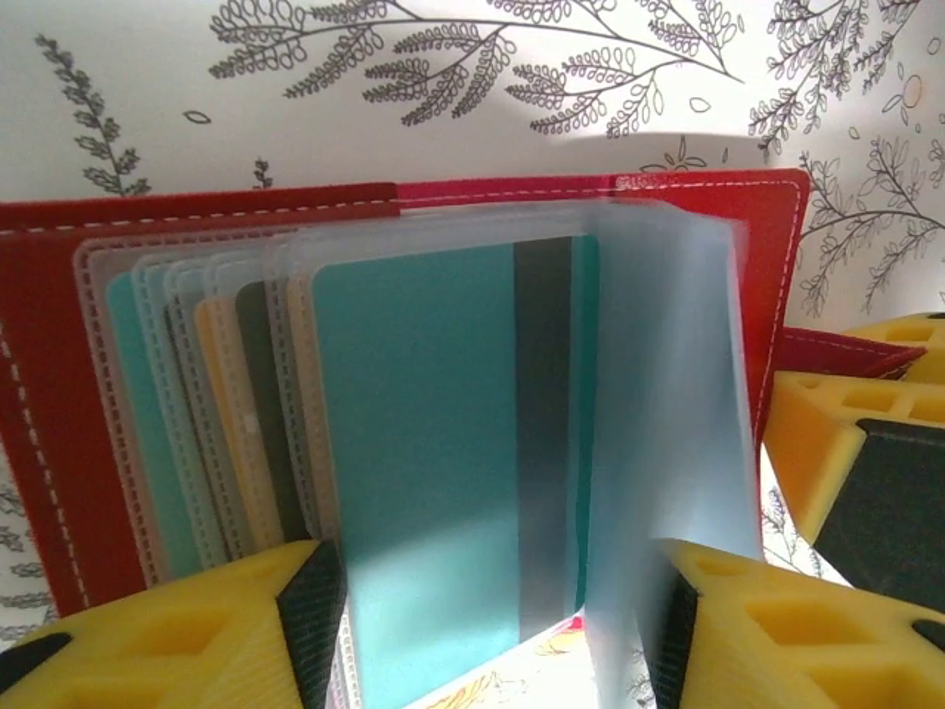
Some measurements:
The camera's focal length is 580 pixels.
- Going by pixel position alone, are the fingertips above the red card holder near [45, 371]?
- Nope
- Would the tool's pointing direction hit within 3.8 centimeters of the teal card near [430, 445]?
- Yep
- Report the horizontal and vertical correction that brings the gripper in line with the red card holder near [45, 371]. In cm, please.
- 5.8 centimeters to the left and 3.8 centimeters up
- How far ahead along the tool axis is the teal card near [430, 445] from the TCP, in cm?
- Approx. 0.9 centimeters
